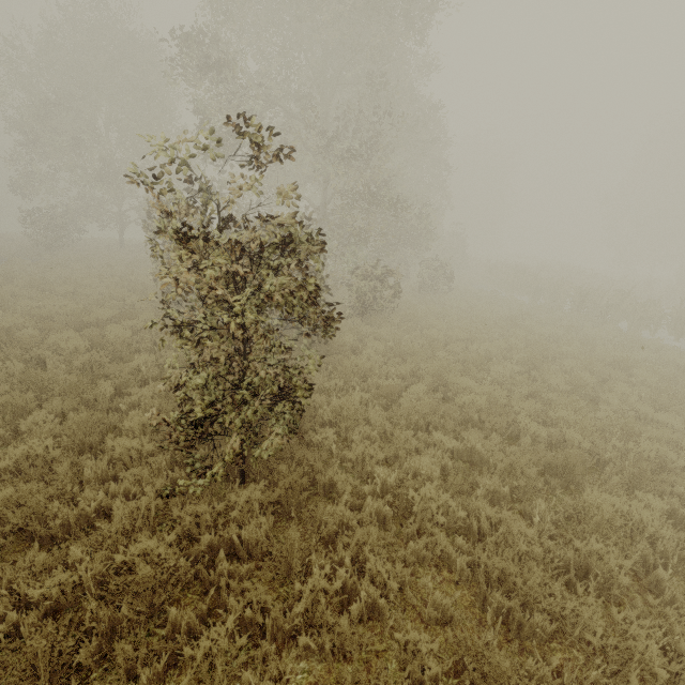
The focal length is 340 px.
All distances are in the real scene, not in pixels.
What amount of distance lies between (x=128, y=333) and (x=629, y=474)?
11.1 metres

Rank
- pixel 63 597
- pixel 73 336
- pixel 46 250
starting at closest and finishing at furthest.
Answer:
1. pixel 63 597
2. pixel 73 336
3. pixel 46 250

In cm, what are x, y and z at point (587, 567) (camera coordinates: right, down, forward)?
(282, 260, 395)

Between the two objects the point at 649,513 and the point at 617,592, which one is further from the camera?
the point at 649,513

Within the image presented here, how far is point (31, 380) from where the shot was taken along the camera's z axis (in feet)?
20.3

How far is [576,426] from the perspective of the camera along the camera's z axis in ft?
20.0

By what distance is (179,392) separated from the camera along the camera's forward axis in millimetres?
4484

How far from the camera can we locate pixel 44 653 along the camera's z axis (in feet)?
8.61

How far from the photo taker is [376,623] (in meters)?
3.44

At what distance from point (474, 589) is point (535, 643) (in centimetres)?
76

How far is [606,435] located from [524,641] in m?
4.51

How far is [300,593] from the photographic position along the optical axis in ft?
11.9

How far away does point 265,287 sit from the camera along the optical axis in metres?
3.03

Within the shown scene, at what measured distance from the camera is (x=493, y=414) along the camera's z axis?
6914 mm

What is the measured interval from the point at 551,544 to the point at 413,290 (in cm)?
1621

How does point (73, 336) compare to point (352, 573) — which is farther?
point (73, 336)

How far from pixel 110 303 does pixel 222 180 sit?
9.20m

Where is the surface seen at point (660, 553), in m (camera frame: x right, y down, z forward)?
(4.01, 2.66, 4.31)

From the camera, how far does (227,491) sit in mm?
4906

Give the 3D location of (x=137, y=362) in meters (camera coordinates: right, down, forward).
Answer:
(-4.50, 0.44, 7.53)

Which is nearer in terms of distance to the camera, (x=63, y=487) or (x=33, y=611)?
(x=33, y=611)

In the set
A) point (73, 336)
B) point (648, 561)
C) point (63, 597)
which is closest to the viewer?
point (63, 597)

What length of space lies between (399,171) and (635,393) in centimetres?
1432
